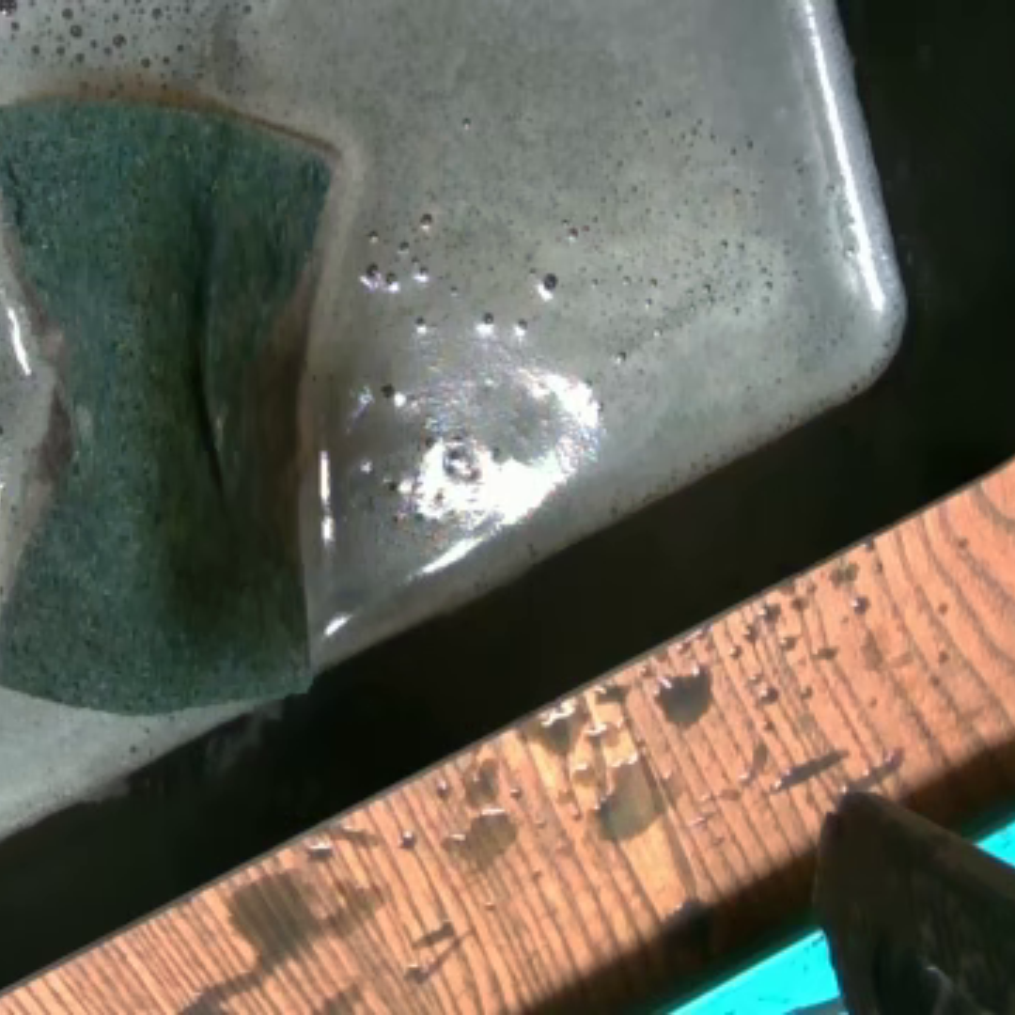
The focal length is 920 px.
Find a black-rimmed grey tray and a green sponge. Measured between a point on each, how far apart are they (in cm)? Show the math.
Black-rimmed grey tray: pixel (658, 170), depth: about 16.5 cm
Green sponge: pixel (159, 396), depth: about 13.2 cm
Gap in the image plane: about 9.4 cm
Depth gap = 16.5 - 13.2 = 3.3 cm
Distance = sqrt(gap in the image plane^2 + depth gap^2) = sqrt(9.4^2 + 3.3^2) = 10.0 cm
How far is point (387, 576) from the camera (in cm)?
17.6
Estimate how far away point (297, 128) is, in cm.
15.2
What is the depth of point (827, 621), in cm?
20.8
